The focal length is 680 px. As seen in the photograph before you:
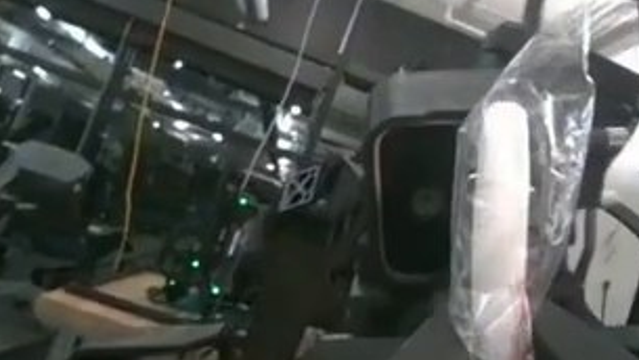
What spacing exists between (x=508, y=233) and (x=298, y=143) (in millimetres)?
4784

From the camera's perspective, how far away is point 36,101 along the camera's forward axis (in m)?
4.748

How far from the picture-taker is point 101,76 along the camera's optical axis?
4805 millimetres

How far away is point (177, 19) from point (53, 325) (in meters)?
3.306

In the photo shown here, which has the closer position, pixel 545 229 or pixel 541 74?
pixel 545 229

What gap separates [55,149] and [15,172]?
26.9 cm

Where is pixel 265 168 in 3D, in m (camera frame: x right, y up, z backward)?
(-0.355, 0.077, -4.833)

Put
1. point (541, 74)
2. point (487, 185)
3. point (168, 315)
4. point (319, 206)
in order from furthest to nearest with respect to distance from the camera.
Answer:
1. point (168, 315)
2. point (319, 206)
3. point (541, 74)
4. point (487, 185)

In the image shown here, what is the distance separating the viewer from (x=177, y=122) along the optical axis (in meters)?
4.823

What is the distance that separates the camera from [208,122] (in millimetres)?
4843

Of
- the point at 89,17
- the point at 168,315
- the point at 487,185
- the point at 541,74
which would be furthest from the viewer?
the point at 89,17

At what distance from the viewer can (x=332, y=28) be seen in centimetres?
492.6

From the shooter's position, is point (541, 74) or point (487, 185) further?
point (541, 74)

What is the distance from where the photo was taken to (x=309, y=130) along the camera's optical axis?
192.21 inches

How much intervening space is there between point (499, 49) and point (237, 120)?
15.379 feet

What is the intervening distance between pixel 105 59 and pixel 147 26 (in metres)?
0.353

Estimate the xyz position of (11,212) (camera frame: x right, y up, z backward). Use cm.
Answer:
(-187.3, -20.6, -457.3)

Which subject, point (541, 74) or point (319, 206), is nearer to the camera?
point (541, 74)

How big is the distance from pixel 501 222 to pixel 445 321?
1.6cm

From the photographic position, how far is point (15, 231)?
471.3 cm

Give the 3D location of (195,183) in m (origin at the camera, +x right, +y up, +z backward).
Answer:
(-0.809, -0.024, -4.801)

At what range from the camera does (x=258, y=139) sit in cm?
486.1

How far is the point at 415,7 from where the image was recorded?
4668mm
